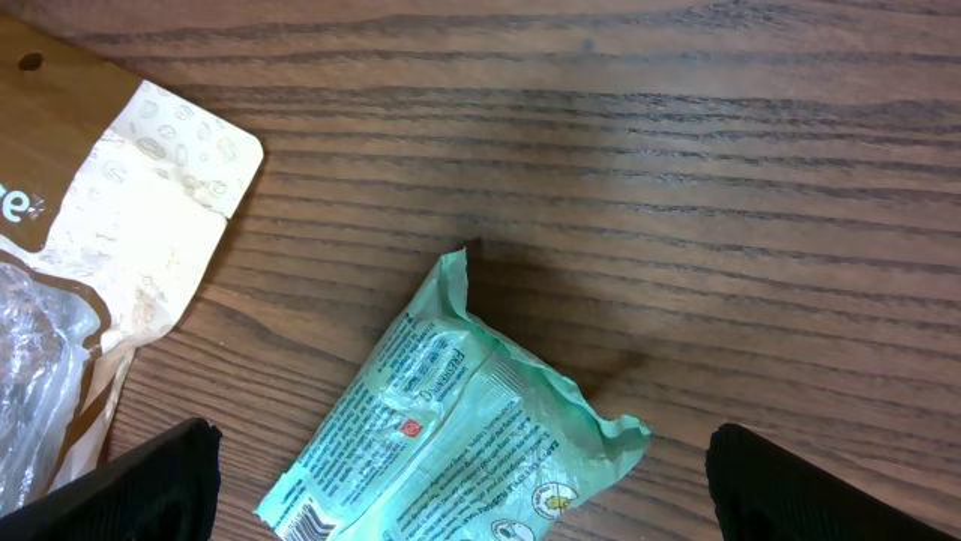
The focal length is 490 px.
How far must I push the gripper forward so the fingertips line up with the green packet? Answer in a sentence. Moving straight along its axis, the tool tip reaches the level of the green packet after 1 inch.
